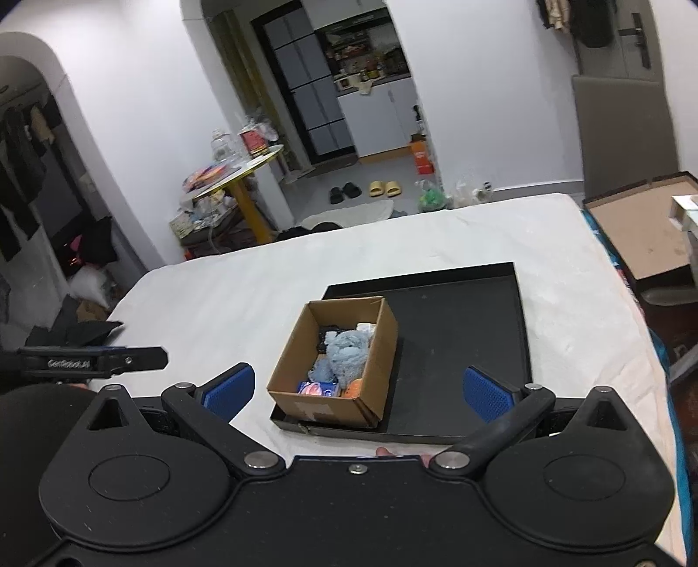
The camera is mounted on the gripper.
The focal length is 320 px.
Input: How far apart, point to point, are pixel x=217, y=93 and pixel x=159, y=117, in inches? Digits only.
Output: 16
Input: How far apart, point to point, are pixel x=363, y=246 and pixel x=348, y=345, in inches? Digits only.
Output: 17
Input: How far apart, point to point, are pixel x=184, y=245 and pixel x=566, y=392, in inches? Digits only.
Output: 78
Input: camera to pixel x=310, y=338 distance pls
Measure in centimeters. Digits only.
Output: 58
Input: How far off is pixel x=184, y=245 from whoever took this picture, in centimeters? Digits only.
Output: 176
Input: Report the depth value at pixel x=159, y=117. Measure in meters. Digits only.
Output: 1.56
